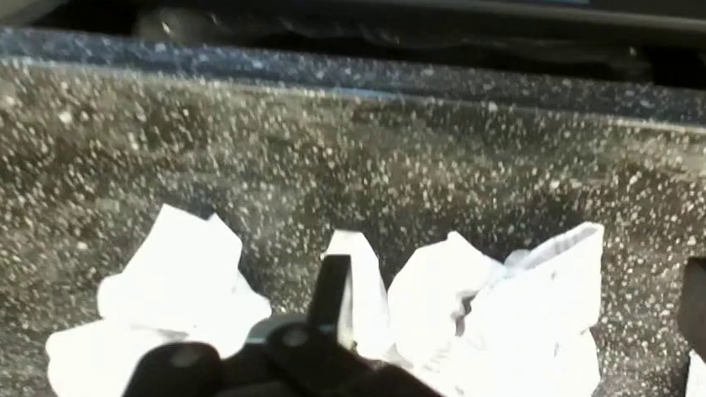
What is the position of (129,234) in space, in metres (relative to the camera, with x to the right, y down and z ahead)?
(-0.107, 0.017, 0.307)

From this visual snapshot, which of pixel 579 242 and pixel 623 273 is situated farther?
pixel 623 273

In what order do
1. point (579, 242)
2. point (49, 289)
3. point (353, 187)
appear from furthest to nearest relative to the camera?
1. point (49, 289)
2. point (353, 187)
3. point (579, 242)

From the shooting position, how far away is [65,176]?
11.55 inches

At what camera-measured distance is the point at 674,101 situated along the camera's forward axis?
237mm

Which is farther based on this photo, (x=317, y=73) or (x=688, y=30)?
(x=688, y=30)

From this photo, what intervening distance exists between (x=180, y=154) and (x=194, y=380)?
0.184 meters

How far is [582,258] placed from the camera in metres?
0.230

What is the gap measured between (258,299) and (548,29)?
0.257 meters

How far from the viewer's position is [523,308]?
0.745 feet

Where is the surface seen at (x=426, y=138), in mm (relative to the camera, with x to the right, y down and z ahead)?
(30, -24, 249)

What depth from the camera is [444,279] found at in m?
0.259

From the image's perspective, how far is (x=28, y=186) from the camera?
302mm

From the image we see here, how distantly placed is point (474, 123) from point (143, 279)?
144 millimetres

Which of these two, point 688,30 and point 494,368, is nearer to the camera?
point 494,368

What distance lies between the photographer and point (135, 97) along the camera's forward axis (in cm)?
26.1

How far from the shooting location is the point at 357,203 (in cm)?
27.3

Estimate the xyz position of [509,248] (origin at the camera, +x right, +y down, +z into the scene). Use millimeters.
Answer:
(71, 22, 274)

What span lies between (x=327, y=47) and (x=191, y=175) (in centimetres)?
20.6

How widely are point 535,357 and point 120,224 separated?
200 millimetres

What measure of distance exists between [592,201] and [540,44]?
0.194 metres

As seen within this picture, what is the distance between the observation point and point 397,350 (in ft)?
0.868

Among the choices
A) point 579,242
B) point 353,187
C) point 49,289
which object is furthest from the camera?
point 49,289
